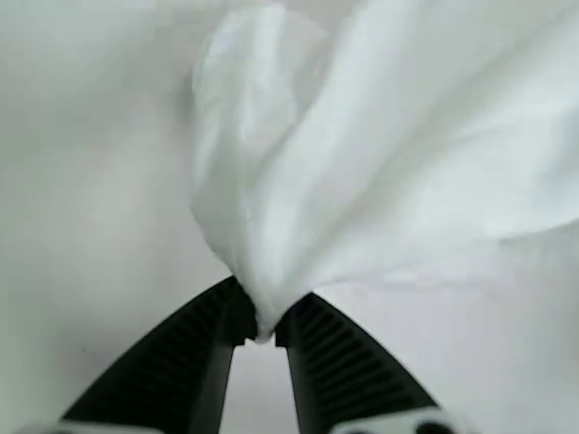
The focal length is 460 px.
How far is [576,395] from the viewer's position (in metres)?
0.245

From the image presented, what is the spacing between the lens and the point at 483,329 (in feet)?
0.779

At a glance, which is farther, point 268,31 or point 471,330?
point 471,330

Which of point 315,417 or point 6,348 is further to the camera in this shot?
point 6,348

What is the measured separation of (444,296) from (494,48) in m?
0.117

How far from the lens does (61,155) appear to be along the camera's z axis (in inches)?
8.86

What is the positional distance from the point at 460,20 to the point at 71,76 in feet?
0.565

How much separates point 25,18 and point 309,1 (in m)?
0.128

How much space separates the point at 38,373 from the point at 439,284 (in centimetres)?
22.9

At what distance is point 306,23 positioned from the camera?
197 millimetres

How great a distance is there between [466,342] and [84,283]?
7.99 inches

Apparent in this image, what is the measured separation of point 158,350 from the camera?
0.321 ft

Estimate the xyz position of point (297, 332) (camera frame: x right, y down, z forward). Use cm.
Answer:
(0.2, 2.7, 10.9)

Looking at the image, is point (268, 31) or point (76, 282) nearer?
point (268, 31)

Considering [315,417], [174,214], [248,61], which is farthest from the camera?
[174,214]

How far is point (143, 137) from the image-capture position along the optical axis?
219mm

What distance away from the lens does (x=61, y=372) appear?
0.263m

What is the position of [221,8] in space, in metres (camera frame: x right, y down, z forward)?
(-0.030, -0.090, 0.201)

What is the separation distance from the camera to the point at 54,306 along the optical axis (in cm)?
25.1

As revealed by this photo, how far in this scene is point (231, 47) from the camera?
0.637ft

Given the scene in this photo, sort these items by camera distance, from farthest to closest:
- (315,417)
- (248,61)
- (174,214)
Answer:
(174,214) → (248,61) → (315,417)

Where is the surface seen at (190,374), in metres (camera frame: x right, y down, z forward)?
(-0.020, 0.032, 0.092)

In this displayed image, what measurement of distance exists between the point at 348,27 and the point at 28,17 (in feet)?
0.471
